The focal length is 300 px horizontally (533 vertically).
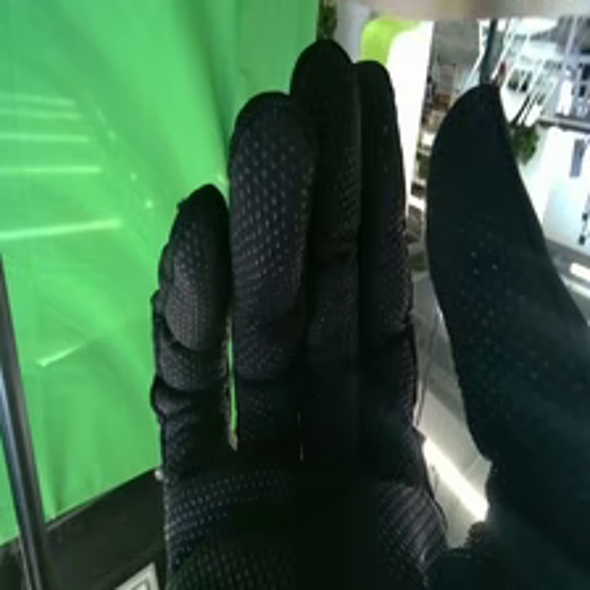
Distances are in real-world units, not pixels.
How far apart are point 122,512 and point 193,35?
92.52 inches

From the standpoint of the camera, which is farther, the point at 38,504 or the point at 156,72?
the point at 156,72

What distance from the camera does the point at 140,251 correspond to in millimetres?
1086

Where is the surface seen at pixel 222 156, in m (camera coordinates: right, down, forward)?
(-0.296, -0.302, 1.168)

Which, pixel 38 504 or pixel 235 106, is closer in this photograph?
pixel 38 504

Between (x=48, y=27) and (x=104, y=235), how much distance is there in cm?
35.7

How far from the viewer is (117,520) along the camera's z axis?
7.881 feet

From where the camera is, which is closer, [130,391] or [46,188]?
[46,188]

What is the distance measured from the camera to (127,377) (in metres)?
1.162

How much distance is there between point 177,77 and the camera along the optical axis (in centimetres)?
102.3

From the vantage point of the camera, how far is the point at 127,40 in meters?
0.924

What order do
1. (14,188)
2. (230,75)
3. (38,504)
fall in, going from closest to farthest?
(38,504)
(14,188)
(230,75)

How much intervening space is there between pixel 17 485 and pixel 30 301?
0.849 meters

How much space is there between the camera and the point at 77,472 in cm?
111.5

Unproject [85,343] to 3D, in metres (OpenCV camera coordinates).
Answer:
(-0.746, 0.100, 1.037)

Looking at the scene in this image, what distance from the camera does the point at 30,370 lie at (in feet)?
3.122

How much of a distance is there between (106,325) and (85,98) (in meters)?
0.437

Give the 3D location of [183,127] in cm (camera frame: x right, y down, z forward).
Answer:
(-41.4, -33.6, 106.9)

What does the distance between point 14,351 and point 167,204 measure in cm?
89.5

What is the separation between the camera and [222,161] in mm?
1174

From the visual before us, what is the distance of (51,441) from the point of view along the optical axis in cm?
103.6

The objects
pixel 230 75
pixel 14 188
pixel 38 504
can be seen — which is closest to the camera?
pixel 38 504

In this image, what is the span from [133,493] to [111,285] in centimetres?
191.5
